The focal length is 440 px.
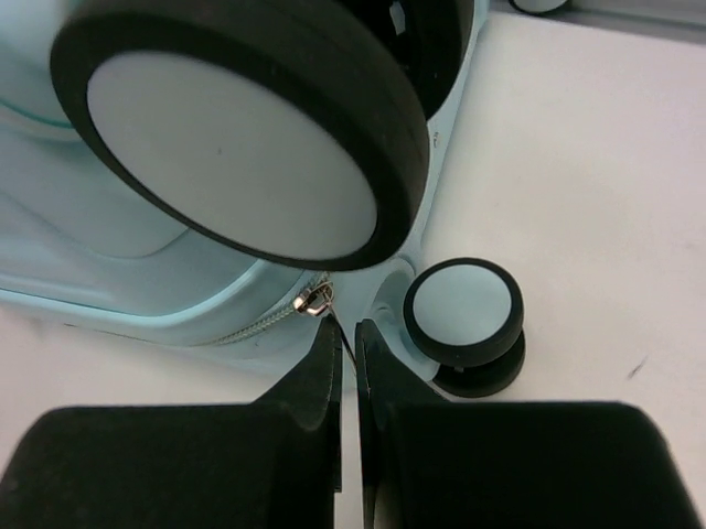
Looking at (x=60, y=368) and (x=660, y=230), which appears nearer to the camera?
(x=660, y=230)

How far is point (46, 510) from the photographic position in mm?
29

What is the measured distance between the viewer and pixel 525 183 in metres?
0.275

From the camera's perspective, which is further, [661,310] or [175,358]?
[175,358]

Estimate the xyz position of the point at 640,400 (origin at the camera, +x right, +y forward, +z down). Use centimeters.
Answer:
(12.7, 19.5, 5.9)

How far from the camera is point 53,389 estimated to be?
12.25 inches

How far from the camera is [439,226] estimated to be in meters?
0.282

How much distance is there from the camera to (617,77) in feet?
0.959

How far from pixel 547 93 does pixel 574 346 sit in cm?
18.9

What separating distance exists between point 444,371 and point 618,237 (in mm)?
123

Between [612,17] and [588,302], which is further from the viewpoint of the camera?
[612,17]

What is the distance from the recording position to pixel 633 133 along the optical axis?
26.5 centimetres

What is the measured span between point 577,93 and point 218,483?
33.9 cm

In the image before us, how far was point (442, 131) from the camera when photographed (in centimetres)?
31.1

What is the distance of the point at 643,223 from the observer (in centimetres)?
23.5

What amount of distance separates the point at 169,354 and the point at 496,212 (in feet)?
0.783

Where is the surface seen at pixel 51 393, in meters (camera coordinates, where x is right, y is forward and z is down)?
(-0.224, 0.310, 0.090)
